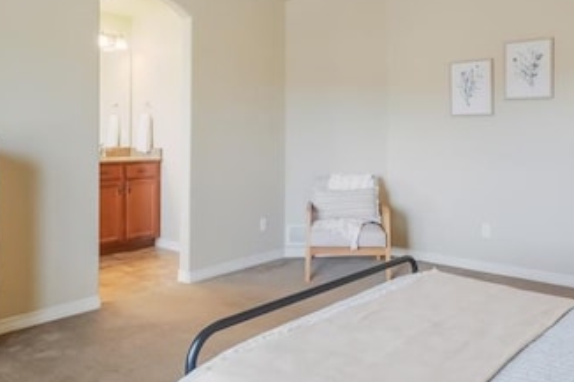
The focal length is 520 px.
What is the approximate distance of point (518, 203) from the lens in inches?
169

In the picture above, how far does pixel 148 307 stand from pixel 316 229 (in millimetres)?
1432

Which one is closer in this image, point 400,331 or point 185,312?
point 400,331

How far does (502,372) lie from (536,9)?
3.53 m

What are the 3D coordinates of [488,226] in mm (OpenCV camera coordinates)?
(1774, 298, 4490)

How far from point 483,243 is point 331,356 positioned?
337cm

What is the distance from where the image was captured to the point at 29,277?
11.7 feet

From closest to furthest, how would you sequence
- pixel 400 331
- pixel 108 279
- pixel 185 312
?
pixel 400 331 → pixel 185 312 → pixel 108 279

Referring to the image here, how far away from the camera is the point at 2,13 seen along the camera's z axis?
3.23 meters

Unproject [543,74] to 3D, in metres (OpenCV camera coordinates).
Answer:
(2.10, -0.95, 4.00)

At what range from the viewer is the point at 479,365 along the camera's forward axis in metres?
1.48

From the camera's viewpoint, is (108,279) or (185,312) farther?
(108,279)

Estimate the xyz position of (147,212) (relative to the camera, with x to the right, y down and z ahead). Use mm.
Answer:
(-1450, 192, 5690)

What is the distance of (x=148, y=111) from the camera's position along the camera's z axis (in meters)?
5.86

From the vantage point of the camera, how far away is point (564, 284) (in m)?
4.08

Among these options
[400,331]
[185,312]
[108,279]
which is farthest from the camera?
[108,279]

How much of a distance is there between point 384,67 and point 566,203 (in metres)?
2.08

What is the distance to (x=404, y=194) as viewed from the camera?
199 inches

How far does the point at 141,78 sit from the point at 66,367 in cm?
368

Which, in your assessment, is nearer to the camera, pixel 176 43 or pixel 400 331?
pixel 400 331

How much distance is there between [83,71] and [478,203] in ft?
11.0

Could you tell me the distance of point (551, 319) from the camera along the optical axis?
182 cm

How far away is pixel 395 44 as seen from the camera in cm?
493
